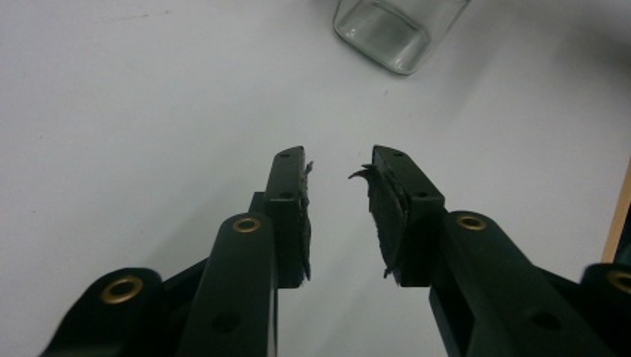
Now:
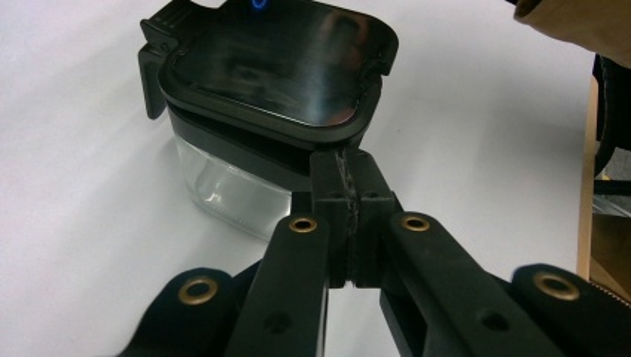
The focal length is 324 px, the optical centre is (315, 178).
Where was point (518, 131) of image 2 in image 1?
[595, 48]
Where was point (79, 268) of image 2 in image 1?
[258, 60]
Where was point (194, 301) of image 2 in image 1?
on the gripper
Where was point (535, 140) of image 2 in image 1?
[609, 57]
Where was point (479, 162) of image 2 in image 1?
[556, 63]
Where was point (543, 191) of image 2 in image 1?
[611, 95]
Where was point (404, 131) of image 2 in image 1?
[494, 27]
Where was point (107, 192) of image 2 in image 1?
[273, 19]
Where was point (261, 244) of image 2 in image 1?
[381, 75]
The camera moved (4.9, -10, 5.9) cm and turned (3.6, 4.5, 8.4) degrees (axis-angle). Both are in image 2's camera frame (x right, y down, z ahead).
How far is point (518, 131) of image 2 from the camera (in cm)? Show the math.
In image 1: (595, 48)
Lens distortion: small
With the camera's turn undone = (595, 48) rotated by (-3.6, -4.5, -8.4) degrees = (529, 44)
Disparity in y = 44 - 131 = -87 px
Pixels from centre = 44 - 178 = -134 px
Depth = (focal length * move down - pixels from centre * move ahead) / disparity = (324 * (-10) - (-134) * 5.9) / (-87) = (-3240 - (-790.6)) / (-87) = -2449.4 / (-87) = 28.2 cm
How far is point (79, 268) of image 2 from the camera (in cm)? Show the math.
In image 1: (258, 60)
Lens distortion: small
With the camera's turn undone = (258, 60) rotated by (-3.6, -4.5, -8.4) degrees = (218, 92)
Disparity in y = 92 - 268 = -176 px
Pixels from centre = 92 - 178 = -86 px
Depth = (focal length * move down - pixels from centre * move ahead) / disparity = (324 * (-10) - (-86) * 5.9) / (-176) = (-3240 - (-507.4)) / (-176) = -2732.6 / (-176) = 15.5 cm
